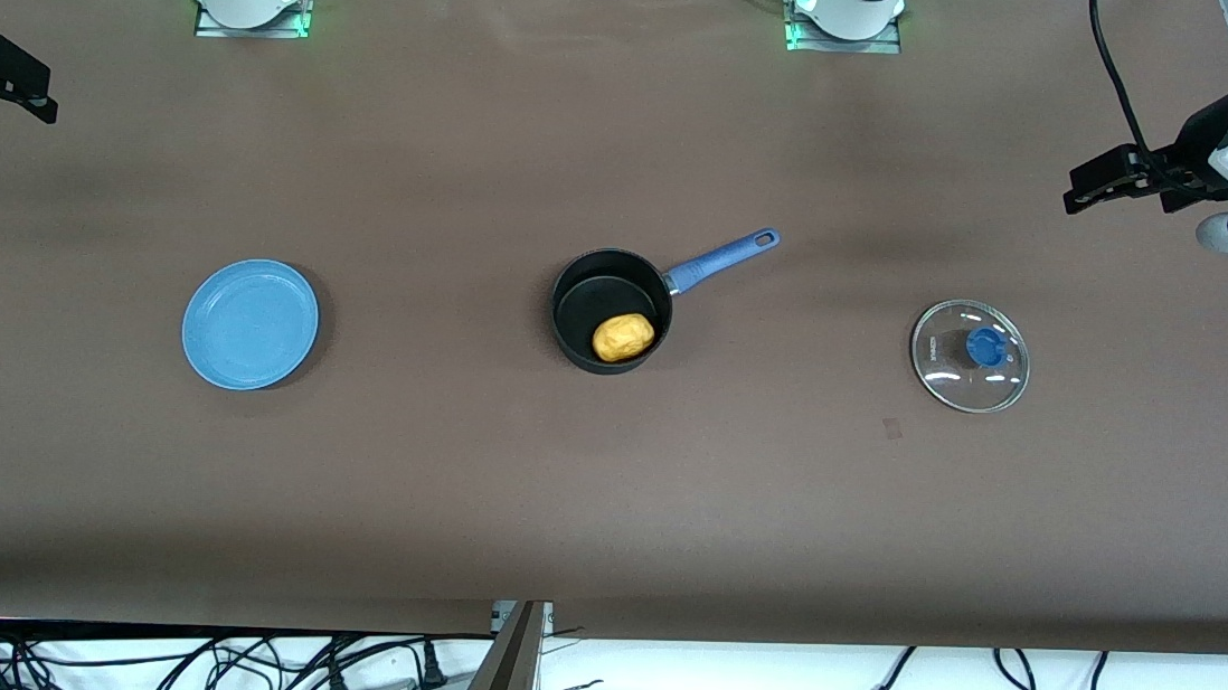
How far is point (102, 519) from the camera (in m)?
1.003
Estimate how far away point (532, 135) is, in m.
1.195
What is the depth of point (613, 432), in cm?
103.9
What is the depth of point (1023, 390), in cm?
105.3
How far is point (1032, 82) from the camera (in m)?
1.224
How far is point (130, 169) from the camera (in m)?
1.176
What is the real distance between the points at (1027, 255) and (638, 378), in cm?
63.8
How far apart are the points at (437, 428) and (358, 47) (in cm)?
66.8
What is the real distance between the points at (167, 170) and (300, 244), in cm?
26.3
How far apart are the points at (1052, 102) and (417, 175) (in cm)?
106.0
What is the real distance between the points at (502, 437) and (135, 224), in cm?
66.7
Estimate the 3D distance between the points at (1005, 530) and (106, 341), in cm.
131.0
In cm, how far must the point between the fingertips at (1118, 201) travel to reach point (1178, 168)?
11.1
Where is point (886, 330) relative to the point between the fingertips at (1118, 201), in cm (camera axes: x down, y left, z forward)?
14.4, 2.9, 40.1
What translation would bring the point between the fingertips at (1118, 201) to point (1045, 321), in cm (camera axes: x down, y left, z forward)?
13.1, -21.2, 40.7
